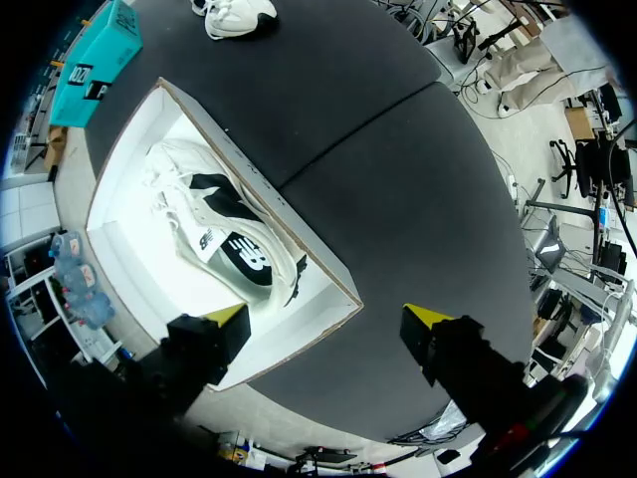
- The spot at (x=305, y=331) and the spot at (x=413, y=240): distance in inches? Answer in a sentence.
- In the real scene, the spot at (x=305, y=331) and the spot at (x=413, y=240) are separated by 8.1 inches, point to point.
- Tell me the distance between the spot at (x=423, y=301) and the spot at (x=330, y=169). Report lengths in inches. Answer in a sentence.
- The vector from the spot at (x=423, y=301) to the spot at (x=330, y=169) has a length of 10.6 inches.
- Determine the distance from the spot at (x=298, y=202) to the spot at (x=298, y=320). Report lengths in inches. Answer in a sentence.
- From the spot at (x=298, y=202) to the spot at (x=298, y=320) it is 6.6 inches.
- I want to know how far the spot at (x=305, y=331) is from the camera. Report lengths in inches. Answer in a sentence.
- The spot at (x=305, y=331) appears at a camera distance of 9.6 inches.
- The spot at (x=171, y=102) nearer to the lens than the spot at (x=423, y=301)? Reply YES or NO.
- YES
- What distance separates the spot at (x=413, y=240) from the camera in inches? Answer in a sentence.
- The z-distance from the camera to the spot at (x=413, y=240) is 12.0 inches.
